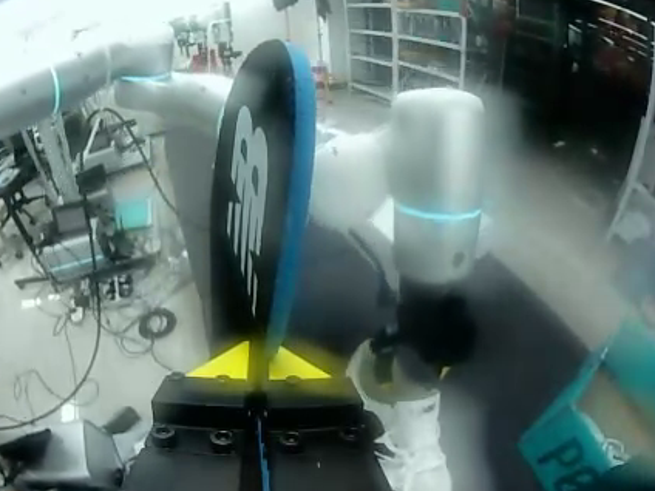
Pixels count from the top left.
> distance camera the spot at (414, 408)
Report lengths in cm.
40.3 centimeters
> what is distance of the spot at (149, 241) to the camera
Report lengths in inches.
72.1 inches
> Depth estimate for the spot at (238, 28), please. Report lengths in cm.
363.1 centimeters
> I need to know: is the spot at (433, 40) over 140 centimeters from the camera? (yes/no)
Yes
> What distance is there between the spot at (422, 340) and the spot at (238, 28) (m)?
4.644 meters
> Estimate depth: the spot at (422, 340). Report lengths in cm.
37.5 centimeters
